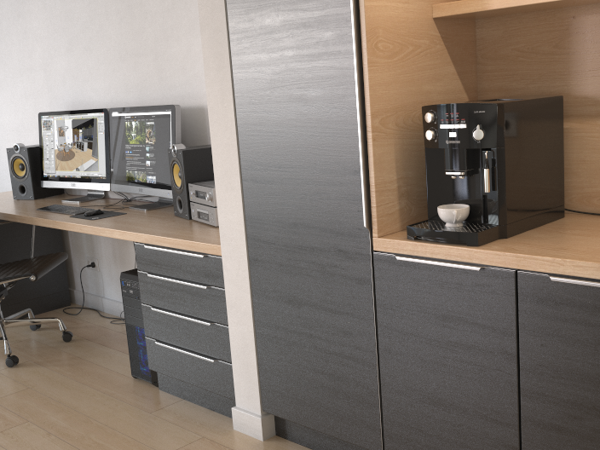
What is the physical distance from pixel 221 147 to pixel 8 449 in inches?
57.8

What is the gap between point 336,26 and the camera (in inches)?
90.3

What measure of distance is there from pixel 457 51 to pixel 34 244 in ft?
10.8

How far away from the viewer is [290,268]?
8.66 ft

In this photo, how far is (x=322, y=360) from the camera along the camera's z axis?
260 centimetres

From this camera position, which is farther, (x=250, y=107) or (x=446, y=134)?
(x=250, y=107)

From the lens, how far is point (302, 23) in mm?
2391

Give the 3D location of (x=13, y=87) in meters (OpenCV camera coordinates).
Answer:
(-1.97, -0.95, 5.25)

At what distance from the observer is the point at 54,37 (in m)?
4.73

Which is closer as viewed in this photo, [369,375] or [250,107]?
[369,375]

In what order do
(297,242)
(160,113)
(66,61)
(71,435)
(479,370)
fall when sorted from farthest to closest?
(66,61)
(160,113)
(71,435)
(297,242)
(479,370)

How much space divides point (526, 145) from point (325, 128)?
62 centimetres

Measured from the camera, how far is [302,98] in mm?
2448

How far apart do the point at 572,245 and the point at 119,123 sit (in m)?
2.80

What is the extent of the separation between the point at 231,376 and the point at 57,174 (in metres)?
2.21

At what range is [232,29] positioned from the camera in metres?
2.63

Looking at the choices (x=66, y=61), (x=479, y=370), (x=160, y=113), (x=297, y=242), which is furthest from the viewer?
(x=66, y=61)

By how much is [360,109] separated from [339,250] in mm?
471

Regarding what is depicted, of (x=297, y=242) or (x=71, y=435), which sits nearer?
(x=297, y=242)

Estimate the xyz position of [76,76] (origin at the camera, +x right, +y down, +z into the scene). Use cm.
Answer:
(-135, -90, 462)

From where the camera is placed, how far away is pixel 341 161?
238 cm

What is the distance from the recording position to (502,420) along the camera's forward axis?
211 cm

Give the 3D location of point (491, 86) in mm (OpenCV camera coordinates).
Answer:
(667, -482, 2614)
